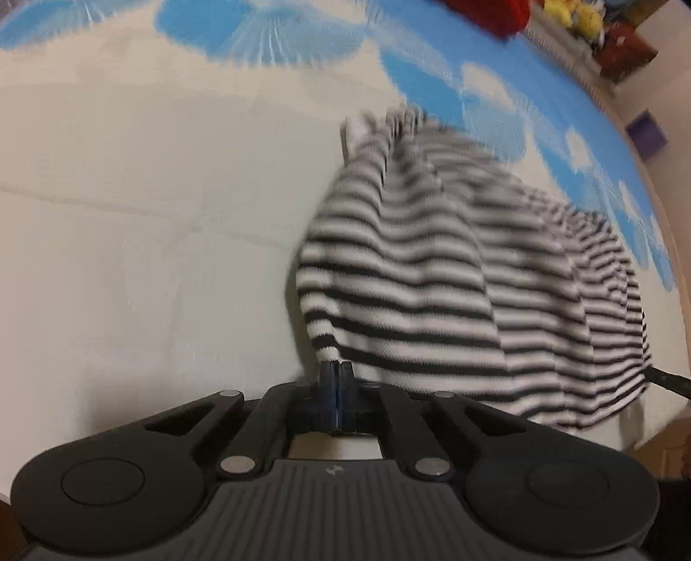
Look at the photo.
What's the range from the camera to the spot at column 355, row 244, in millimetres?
195 mm.
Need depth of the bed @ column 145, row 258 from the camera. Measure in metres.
0.183 m.
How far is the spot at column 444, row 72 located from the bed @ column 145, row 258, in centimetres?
48.1 cm.
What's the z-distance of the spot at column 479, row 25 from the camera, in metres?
0.639 m.
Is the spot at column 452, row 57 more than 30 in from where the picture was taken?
No.
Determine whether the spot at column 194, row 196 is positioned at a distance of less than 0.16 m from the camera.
No.
